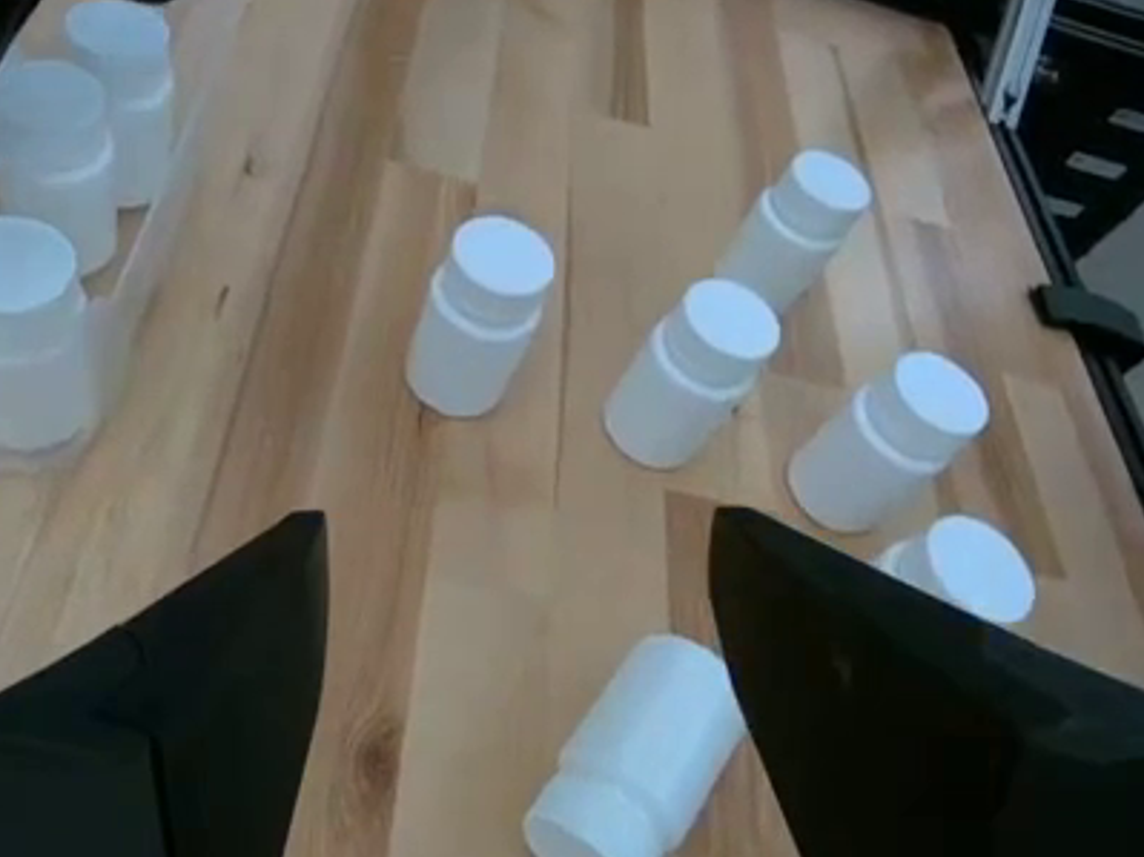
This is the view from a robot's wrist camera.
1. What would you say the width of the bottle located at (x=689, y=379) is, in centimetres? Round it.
Probably around 4 cm.
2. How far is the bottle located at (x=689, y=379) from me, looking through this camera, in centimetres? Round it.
About 32 cm.
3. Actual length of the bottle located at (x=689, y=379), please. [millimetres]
It's 76 mm long.
